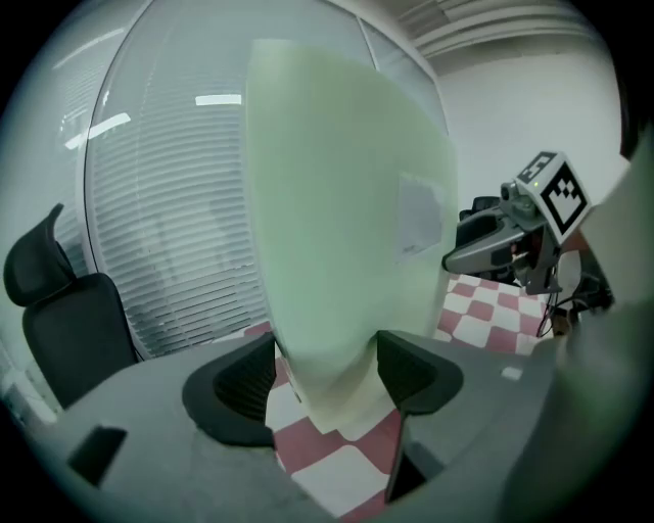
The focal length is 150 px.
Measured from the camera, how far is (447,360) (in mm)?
44

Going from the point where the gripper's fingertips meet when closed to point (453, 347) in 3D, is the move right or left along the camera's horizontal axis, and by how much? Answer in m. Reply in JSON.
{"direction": "right", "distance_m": 0.047}

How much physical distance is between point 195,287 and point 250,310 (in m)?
0.164

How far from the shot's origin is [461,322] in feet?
0.900

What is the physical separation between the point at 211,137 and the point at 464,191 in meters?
1.870

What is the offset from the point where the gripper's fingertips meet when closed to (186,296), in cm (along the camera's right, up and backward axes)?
(-37.0, -4.2, -19.8)

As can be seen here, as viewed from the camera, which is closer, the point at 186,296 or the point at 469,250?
the point at 469,250

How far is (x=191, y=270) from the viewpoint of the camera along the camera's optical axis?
1.014 feet

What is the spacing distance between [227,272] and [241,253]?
0.062 metres

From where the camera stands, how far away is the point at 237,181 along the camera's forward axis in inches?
13.04

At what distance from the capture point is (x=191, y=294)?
0.315 meters

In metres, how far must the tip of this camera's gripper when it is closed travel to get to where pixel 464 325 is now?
0.349

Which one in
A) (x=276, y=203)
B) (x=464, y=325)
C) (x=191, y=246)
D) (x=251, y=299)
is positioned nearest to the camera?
(x=276, y=203)

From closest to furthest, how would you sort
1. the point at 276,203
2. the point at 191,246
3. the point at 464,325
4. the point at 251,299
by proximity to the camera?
1. the point at 276,203
2. the point at 464,325
3. the point at 191,246
4. the point at 251,299

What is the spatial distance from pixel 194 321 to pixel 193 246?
0.666ft

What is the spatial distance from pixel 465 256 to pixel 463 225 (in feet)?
0.301

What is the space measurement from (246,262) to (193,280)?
0.147 metres

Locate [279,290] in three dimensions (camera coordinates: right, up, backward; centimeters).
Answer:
(-1.8, -1.2, -5.6)

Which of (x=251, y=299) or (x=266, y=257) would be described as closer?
(x=266, y=257)

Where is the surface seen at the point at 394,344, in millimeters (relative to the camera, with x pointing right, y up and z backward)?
(33, -42, -67)

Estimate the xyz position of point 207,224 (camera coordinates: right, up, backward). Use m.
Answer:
(-0.291, 0.087, -0.315)

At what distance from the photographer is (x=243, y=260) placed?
38.1 cm

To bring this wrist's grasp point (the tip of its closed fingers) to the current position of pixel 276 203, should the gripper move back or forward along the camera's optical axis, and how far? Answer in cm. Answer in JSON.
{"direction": "back", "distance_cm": 6.2}

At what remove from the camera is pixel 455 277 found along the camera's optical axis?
1.504 feet

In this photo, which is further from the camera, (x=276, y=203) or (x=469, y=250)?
(x=469, y=250)

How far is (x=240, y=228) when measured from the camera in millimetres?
361

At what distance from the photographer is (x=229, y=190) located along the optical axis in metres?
0.326
